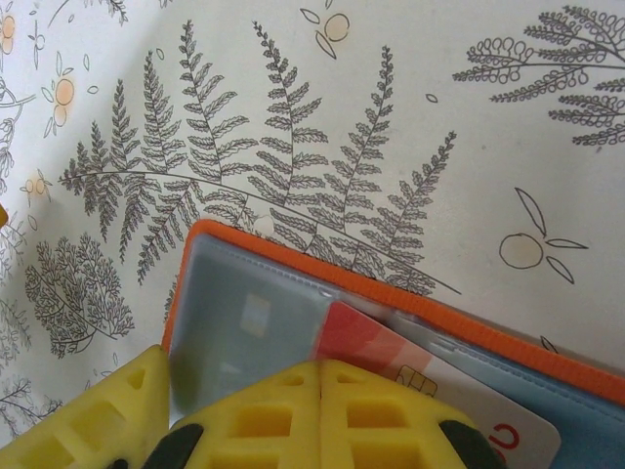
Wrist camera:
How far from the camera would you say the spot at pixel <145, 43> is?
A) 8.7 cm B) 21.5 cm C) 33.8 cm D) 13.7 cm

D) 13.7 cm

How far off is the spot at pixel <289, 188> from whoever took this picture?
A) 11.0 cm B) 5.1 cm C) 2.4 cm D) 1.1 cm

A) 11.0 cm

Taking 10 cm as the threshold, is the spot at pixel <580, 280> beyond it from the camera?
A) No B) Yes

A) No

How big is the depth gap between the spot at pixel <91, 291> and the spot at pixel <412, 376>?
A) 23.3 cm B) 6.7 cm C) 12.5 cm D) 43.5 cm

B) 6.7 cm

Now find how far the spot at pixel <577, 357> is from the spot at pixel <580, 280>. Answer in centimeters.

1.6 cm

